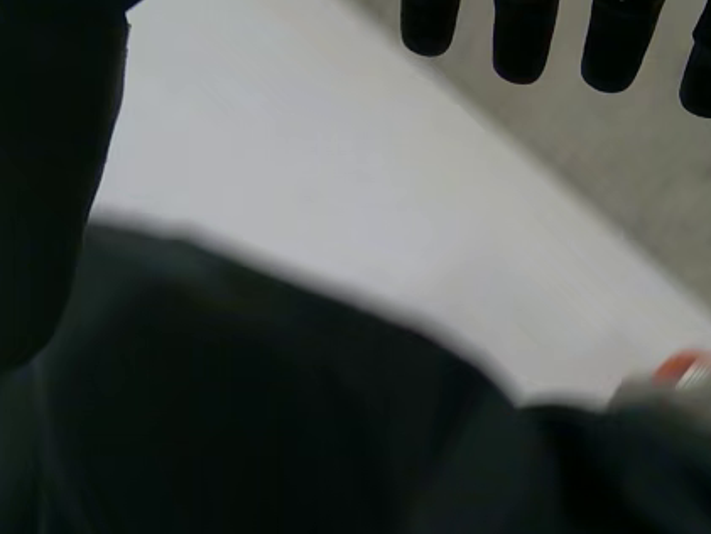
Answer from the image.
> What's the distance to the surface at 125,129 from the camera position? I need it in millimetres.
392 mm
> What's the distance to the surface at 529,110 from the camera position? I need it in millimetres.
690 mm
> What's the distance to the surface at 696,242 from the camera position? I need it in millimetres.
655 mm
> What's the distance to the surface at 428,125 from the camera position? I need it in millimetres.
610 mm
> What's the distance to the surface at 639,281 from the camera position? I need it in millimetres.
630 mm
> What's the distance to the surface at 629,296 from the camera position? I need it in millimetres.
592 mm
